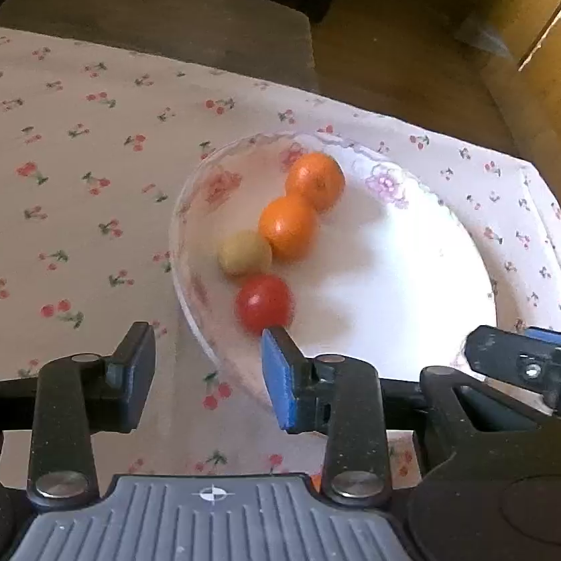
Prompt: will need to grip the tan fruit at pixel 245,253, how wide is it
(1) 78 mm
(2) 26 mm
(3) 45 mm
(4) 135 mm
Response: 2

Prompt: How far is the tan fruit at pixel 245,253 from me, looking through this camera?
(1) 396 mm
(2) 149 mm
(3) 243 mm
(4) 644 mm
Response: 3

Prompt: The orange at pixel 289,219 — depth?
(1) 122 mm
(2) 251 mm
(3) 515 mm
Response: 2

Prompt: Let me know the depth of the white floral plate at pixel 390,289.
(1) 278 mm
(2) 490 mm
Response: 1

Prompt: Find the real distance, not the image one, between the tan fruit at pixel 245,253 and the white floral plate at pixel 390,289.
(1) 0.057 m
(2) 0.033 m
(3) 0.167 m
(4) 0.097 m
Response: 4

